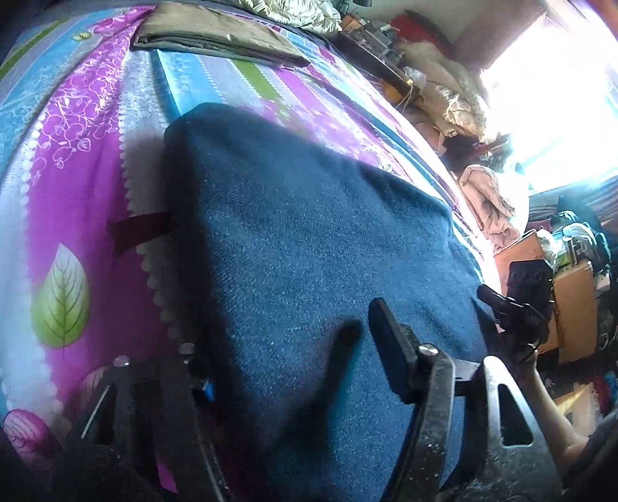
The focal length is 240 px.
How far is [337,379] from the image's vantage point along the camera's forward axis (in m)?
0.10

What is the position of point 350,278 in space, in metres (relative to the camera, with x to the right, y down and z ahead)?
(0.026, 0.018, 0.133)

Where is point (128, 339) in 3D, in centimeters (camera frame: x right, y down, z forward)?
(-7.5, 3.9, 7.5)

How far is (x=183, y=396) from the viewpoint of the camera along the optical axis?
0.05 meters

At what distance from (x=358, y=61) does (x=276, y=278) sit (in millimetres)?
1410

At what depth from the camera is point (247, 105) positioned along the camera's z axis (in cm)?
21.7

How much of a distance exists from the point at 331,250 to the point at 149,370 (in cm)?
10.9

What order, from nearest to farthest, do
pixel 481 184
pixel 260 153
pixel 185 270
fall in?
pixel 185 270 < pixel 260 153 < pixel 481 184

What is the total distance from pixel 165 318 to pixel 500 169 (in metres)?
1.84

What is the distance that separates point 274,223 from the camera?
12.0 cm

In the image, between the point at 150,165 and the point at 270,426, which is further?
the point at 150,165

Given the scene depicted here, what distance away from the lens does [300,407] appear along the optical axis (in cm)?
8.1

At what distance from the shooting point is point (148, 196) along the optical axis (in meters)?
0.11

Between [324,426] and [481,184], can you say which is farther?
[481,184]

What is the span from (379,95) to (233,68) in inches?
25.96

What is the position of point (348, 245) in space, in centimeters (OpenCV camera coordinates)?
(2.7, -0.1, 14.5)

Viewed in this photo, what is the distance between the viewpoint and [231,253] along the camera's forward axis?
9.8cm

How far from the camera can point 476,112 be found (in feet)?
3.55

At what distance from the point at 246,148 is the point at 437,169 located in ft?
1.94

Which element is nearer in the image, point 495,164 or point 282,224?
point 282,224

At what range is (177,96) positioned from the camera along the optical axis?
161mm

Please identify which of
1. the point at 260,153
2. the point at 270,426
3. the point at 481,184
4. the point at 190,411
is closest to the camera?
the point at 190,411
